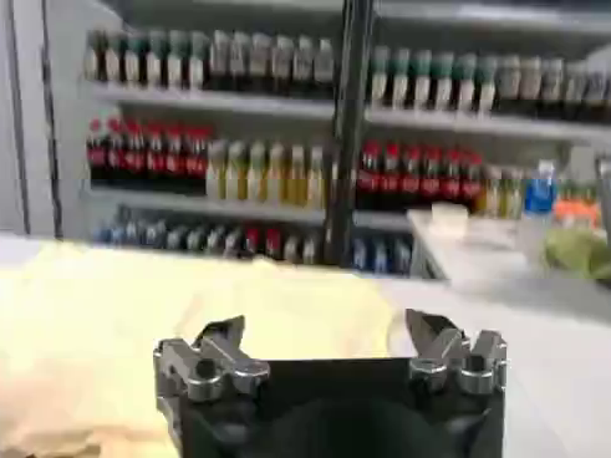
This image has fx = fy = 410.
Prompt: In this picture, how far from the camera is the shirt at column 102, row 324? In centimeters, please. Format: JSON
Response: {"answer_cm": 43.2}

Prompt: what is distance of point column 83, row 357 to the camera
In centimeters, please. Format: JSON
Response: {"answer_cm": 37.8}

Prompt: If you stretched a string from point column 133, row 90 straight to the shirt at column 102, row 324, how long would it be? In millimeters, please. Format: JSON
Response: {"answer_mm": 1120}

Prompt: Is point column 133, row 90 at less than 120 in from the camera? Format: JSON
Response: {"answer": true}

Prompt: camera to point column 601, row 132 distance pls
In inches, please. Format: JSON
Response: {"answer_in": 53.3}

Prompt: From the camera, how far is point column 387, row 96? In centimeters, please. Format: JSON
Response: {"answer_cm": 133.5}

